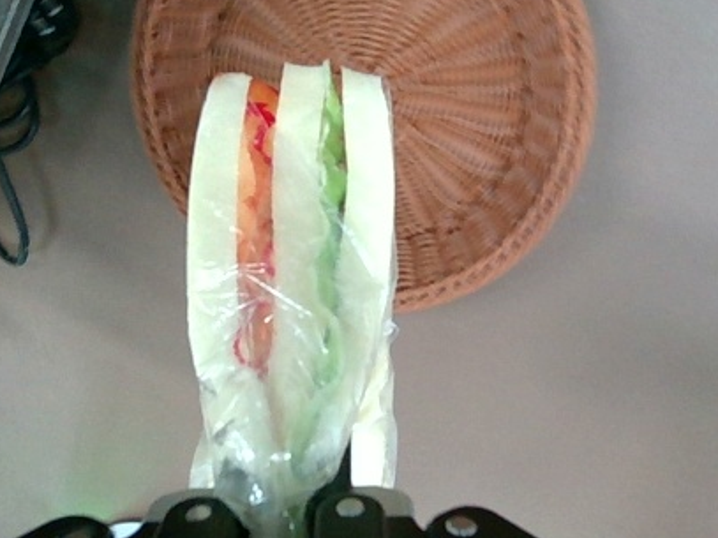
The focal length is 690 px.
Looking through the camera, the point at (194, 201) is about 6 inches away.
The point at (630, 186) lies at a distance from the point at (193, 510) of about 17 inches.
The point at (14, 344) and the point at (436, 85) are 18 inches apart.
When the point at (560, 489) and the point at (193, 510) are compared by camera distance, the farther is the point at (560, 489).
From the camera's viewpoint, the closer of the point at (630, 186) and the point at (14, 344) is the point at (630, 186).
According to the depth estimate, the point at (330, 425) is 5 inches from the camera.
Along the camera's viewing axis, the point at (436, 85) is 18 inches out.
